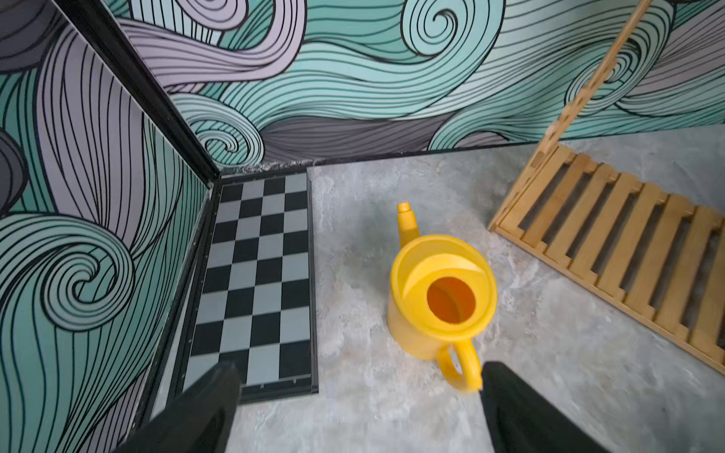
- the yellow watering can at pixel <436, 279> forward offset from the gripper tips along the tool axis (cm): 13
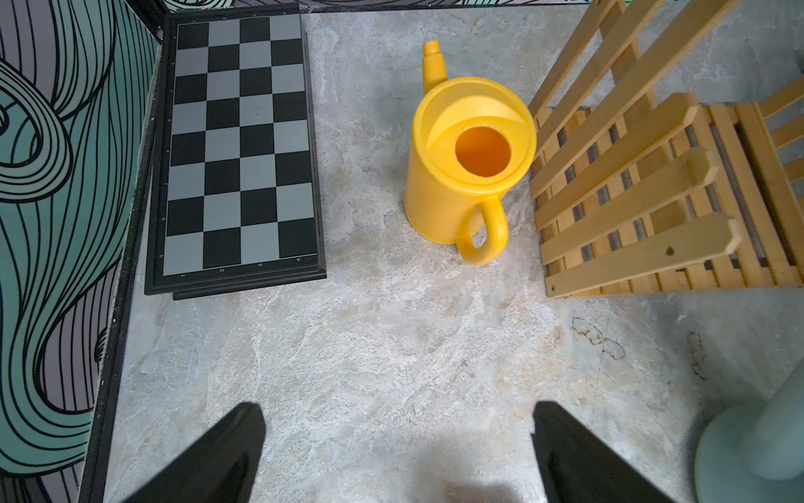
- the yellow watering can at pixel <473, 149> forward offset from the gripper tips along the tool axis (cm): 18
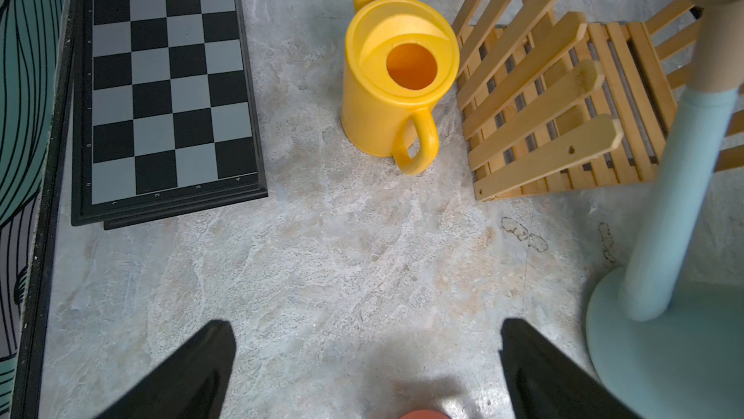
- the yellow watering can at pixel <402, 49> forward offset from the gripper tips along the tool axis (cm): 19
